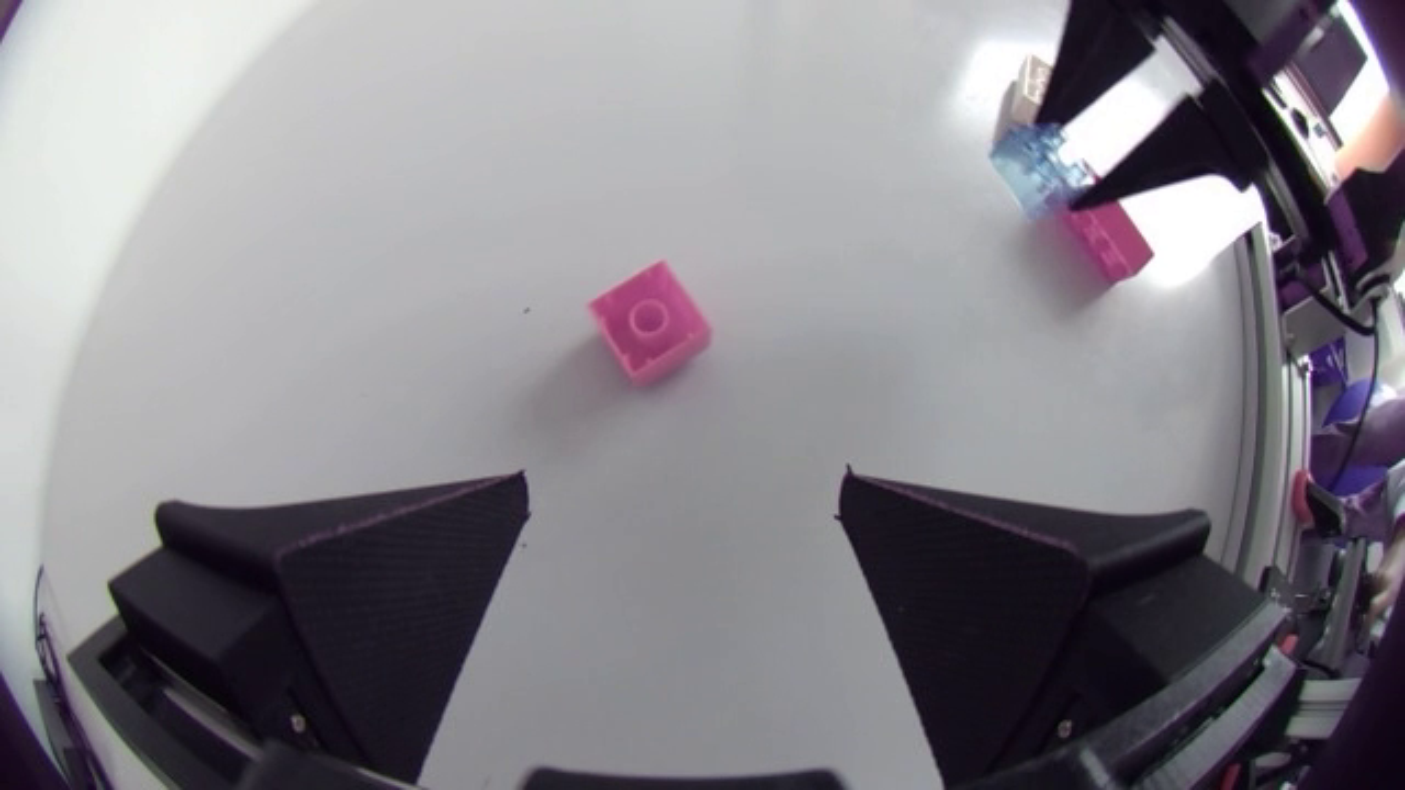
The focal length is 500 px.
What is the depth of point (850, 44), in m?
0.241
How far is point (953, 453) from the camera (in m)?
0.171
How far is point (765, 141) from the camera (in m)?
0.217
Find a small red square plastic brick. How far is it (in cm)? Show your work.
Pixel: (655, 330)
Opposite edges: (623, 283), (678, 365)
Apparent size = sqrt((678 - 623)^2 + (365 - 283)^2) = 99 px
True size: about 3.5 cm
Depth = focal length * true size / apparent size = 500 * 3.5 / 99 = 17.7 cm
